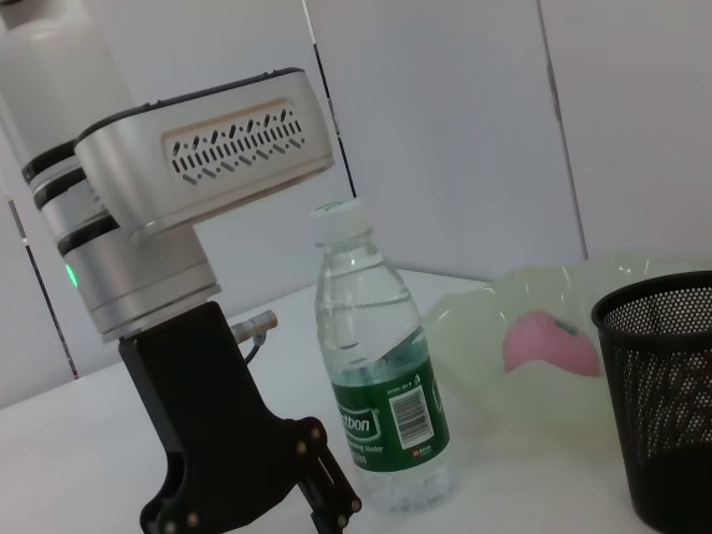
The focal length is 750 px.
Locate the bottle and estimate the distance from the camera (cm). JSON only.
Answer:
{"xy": [380, 380], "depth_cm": 41.4}

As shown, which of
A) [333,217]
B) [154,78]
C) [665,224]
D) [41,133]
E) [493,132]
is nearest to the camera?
[41,133]

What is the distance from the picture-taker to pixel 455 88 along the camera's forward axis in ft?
2.53

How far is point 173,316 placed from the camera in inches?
11.70

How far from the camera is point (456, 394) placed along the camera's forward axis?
508 millimetres

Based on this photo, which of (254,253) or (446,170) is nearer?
(446,170)

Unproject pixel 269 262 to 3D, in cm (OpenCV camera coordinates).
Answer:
(-11.6, -0.6, 100.2)

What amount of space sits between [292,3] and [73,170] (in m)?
0.74

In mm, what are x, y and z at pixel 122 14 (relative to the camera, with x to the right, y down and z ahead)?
(-270, -293, 876)

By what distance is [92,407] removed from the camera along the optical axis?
2.523 ft

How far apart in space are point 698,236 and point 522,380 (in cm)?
22.8

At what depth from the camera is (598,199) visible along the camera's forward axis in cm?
65.3

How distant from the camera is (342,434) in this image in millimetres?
559

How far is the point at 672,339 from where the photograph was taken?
321 mm

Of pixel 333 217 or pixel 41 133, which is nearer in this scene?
pixel 41 133

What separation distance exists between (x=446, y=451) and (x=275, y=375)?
0.31 metres

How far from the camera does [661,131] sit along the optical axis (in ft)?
1.88

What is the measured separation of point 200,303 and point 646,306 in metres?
0.23
